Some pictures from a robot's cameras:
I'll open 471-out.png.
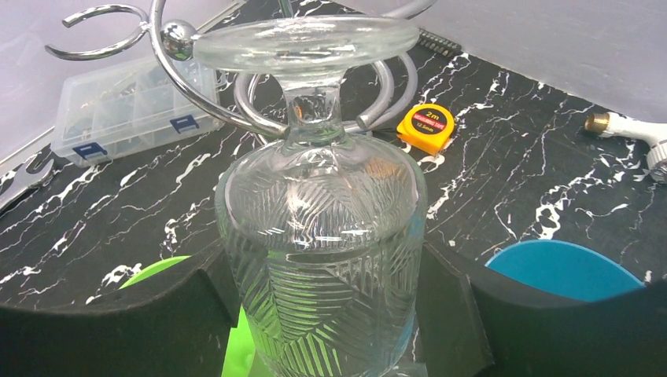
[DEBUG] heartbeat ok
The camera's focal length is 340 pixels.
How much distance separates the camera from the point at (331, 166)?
0.109 m
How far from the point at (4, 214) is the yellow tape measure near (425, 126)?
0.517 m
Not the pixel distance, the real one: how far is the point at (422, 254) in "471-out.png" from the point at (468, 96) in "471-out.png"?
0.366 m
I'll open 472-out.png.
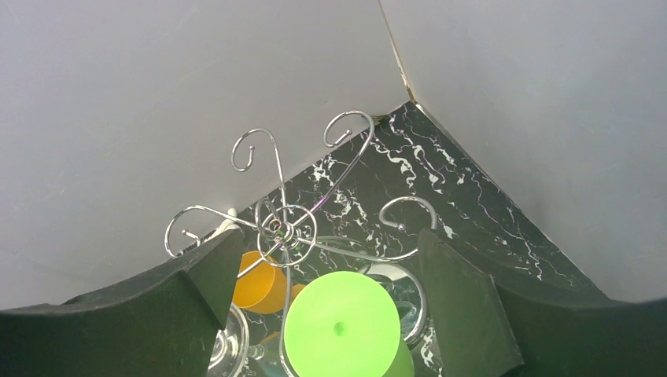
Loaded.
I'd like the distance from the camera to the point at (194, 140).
0.611 m
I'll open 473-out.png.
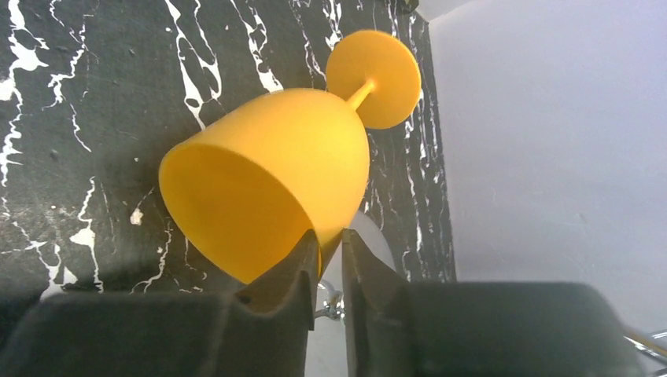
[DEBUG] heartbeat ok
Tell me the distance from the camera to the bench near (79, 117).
0.137 m
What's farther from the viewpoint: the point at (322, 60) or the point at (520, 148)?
The point at (520, 148)
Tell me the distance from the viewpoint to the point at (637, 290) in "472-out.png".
0.365 m
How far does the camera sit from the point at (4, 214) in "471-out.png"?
0.412 m
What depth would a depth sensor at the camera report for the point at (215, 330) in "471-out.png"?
0.109 m
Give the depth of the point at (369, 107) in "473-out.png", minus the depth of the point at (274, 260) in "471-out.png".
0.146 m
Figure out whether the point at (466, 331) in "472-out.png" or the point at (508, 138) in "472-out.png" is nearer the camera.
The point at (466, 331) in "472-out.png"
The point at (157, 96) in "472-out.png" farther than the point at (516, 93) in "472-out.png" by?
0.196 m
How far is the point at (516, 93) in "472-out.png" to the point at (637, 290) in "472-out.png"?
0.254 m
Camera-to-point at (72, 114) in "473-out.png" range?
0.135 m
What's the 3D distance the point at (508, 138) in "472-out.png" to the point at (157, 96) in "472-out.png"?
0.513 m
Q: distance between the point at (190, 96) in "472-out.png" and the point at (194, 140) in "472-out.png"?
0.086 m
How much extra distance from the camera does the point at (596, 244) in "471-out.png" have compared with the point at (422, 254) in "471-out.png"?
0.197 m
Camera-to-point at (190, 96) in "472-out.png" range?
0.555 m
